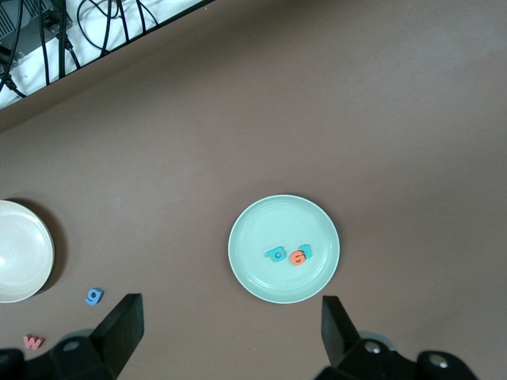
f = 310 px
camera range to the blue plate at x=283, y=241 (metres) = 0.568
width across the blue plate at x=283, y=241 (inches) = 7.8
